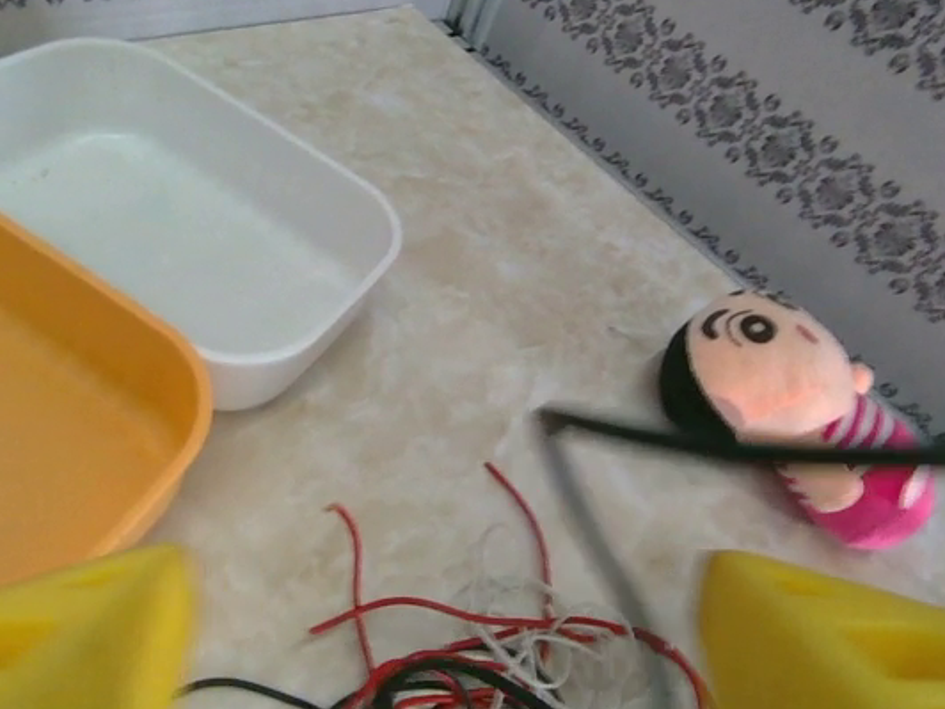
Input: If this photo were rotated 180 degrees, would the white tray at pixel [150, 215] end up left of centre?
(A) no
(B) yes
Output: (A) no
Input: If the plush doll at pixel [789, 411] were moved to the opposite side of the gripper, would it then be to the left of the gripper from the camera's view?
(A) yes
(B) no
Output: (A) yes
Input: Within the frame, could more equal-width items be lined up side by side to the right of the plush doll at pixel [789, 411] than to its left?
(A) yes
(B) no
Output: (B) no
